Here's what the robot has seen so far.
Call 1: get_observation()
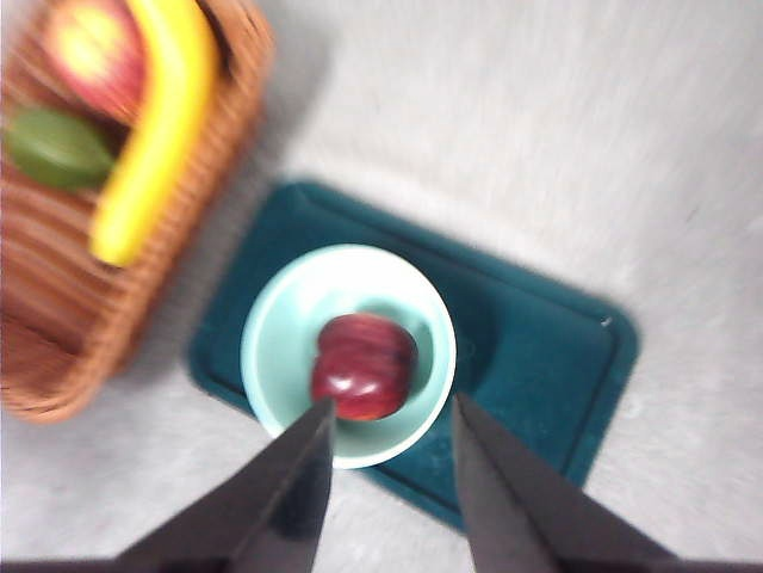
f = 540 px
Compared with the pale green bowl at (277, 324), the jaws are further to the right in the image.
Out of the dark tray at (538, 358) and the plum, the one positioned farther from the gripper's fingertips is the dark tray.
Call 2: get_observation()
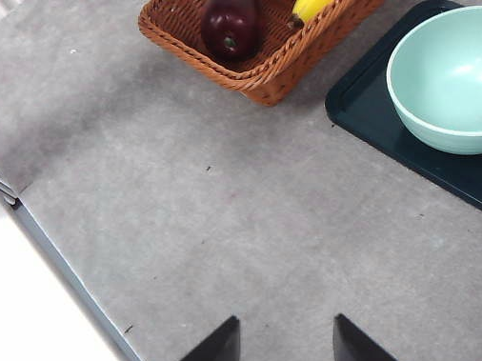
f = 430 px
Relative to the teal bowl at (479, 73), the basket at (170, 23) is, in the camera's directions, 28.1 cm to the left, 8.5 cm up and 9.1 cm forward.
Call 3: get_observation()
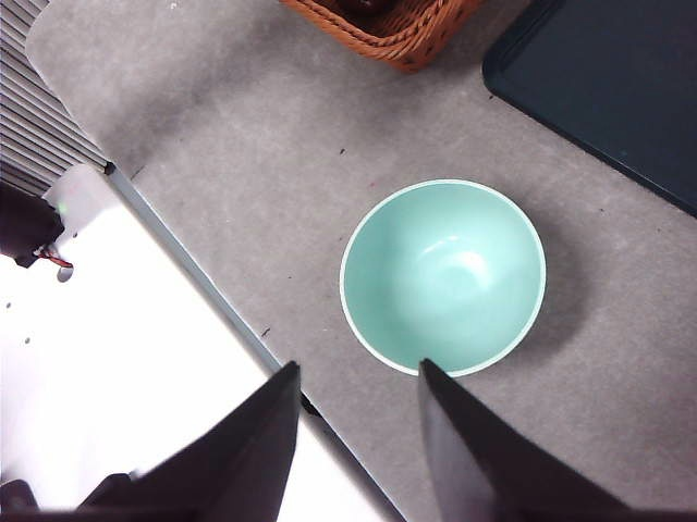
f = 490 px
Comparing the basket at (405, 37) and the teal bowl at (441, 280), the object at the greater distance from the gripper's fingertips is the basket.
